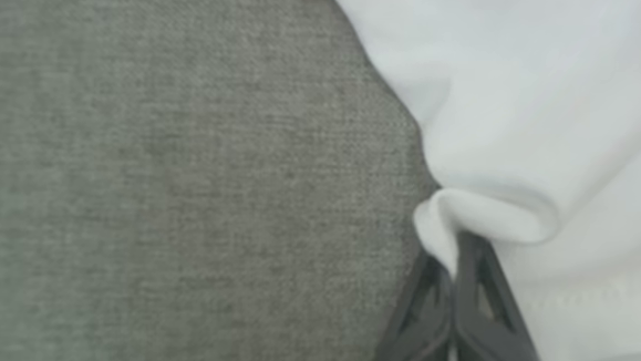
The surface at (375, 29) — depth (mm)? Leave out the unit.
99

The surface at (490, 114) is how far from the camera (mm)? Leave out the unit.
91

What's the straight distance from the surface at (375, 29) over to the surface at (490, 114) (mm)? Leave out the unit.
26

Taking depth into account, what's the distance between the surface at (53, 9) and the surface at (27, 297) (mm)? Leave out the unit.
51

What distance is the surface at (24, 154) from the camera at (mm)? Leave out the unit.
104

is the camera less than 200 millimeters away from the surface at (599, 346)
yes

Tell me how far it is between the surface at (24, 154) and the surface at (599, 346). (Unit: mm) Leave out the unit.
107

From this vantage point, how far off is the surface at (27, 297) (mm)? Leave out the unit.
102

